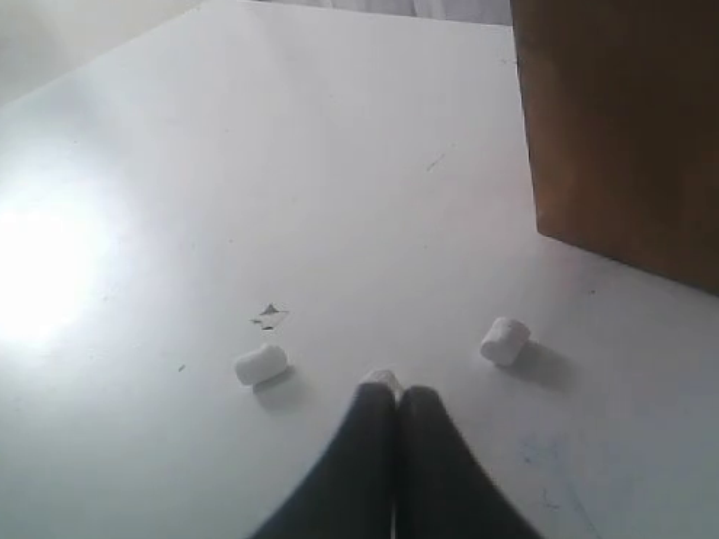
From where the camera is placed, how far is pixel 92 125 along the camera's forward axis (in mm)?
997

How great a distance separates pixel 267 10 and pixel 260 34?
112 mm

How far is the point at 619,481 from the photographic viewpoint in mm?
364

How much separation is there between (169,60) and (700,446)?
3.271 feet

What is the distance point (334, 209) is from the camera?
650 millimetres

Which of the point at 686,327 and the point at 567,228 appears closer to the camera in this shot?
the point at 686,327

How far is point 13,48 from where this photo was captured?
4.806 feet

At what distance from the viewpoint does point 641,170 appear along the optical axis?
0.423 metres

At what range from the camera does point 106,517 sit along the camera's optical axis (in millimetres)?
448

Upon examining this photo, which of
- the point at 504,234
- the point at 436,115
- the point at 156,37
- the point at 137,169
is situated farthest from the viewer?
the point at 156,37

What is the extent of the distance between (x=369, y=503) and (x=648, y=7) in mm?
351

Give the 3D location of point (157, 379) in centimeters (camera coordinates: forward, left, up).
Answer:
(53.5, 14.6, -8.0)

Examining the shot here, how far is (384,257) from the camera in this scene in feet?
1.875

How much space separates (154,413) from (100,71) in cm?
84.2

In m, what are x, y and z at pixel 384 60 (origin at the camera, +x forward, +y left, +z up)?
(0.897, -0.031, 0.264)

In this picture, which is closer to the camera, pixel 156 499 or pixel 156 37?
pixel 156 499

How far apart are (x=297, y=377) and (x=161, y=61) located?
0.803 meters

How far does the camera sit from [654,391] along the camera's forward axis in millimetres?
399

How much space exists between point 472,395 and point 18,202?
64.5cm

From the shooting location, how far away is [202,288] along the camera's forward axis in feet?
2.010

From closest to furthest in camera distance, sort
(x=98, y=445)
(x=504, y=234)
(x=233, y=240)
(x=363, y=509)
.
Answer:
(x=363, y=509), (x=98, y=445), (x=504, y=234), (x=233, y=240)

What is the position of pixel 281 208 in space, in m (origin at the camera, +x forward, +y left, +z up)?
(0.680, 0.074, 0.058)

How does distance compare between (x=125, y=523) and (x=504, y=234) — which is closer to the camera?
(x=125, y=523)
